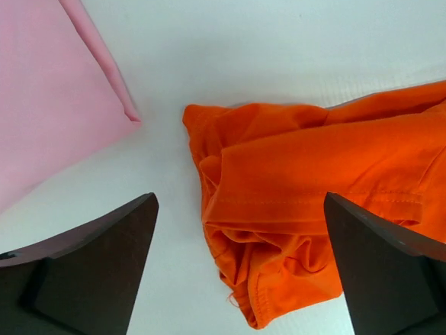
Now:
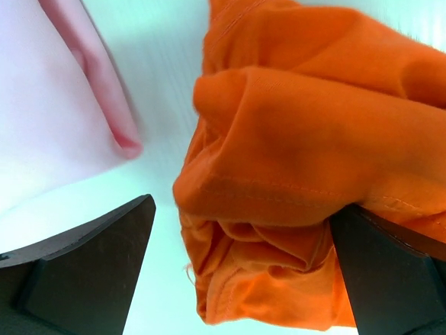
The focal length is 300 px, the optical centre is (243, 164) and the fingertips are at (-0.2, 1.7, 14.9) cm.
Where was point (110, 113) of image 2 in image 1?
[123, 100]
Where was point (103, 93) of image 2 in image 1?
[116, 86]
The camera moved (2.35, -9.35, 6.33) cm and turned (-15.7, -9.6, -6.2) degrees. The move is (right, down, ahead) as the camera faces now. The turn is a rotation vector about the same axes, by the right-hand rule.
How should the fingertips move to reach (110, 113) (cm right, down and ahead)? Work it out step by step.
Match in image 1: (123, 100)
Lens distortion: small
Without the rotation = (123, 100) rotated by (15.7, 9.6, 6.2) degrees = (181, 1)
Shift in y = 1 - 113 = -112 px
Pixels from centre = 1 - 164 = -163 px
Depth = (focal length * move down - pixels from centre * move ahead) / shift = (300 * (-9.35) - (-163) * 6.33) / (-112) = (-2805 - (-1031.79)) / (-112) = -1773.21 / (-112) = 15.8 cm
Right of the camera = (x - centre x) * depth / focal length = (110 - 243) * 15.8 / 300 = -7.0 cm
Down from the camera = (y - centre y) * depth / focal length = (113 - 164) * 15.8 / 300 = -2.7 cm
Offset = (right, down, depth) - fingertips = (-7.0, -2.7, 15.8) - (-0.2, 1.7, 14.9) = (-6.8, -4.4, 0.9) cm
Between the fingers? no
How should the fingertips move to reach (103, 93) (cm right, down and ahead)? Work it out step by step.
Match in image 1: (116, 86)
Lens distortion: small
Without the rotation = (116, 86) rotated by (15.7, 9.6, 6.2) degrees = (175, -16)
Shift in y = -16 - 93 = -109 px
Pixels from centre = -16 - 164 = -180 px
Depth = (focal length * move down - pixels from centre * move ahead) / shift = (300 * (-9.35) - (-180) * 6.33) / (-109) = (-2805 - (-1139.4)) / (-109) = -1665.6 / (-109) = 15.3 cm
Right of the camera = (x - centre x) * depth / focal length = (103 - 243) * 15.3 / 300 = -7.1 cm
Down from the camera = (y - centre y) * depth / focal length = (93 - 164) * 15.3 / 300 = -3.6 cm
Offset = (right, down, depth) - fingertips = (-7.1, -3.6, 15.3) - (-0.2, 1.7, 14.9) = (-6.9, -5.3, 0.4) cm
Between the fingers? no
